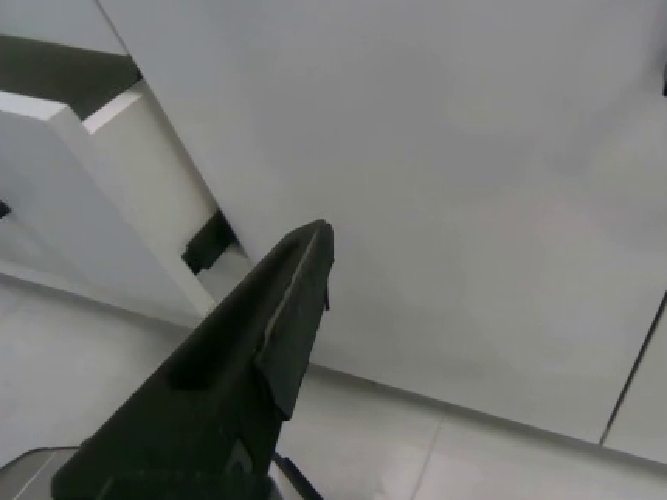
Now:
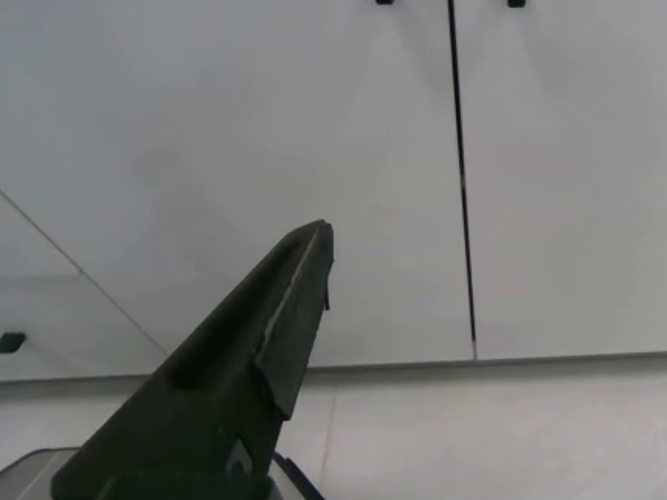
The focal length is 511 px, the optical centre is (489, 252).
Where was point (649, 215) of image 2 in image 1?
out of view
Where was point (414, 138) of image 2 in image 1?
[630, 245]
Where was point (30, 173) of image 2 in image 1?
[235, 177]
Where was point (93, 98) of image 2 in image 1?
[314, 130]
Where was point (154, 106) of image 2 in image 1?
[367, 149]
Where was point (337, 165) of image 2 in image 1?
[531, 246]
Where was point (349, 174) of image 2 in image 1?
[540, 257]
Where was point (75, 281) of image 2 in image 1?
[241, 269]
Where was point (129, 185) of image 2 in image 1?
[317, 209]
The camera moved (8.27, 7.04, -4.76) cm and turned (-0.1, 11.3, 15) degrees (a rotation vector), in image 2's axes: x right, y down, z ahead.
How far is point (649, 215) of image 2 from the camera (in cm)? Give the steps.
Match in image 1: out of view, so can't triangulate
Depth ≈ 45.4 cm
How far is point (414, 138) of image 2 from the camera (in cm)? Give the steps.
Match in image 1: (630, 245)
Lens distortion: small
Without the rotation = (630, 245) rotated by (0.1, -11.3, -15) degrees = (521, 222)
Disparity in x = 521 − 414 = 107 px
Pixels from centre = 521 − 489 = 32 px
Depth = (focal length × move right − pixels from centre × move ahead) / disparity = (511 × 8.27 − 32 × (-4.76)) / 107 = (4225.97 − (-152.32)) / 107 = 4378.29 / 107 = 40.9 cm
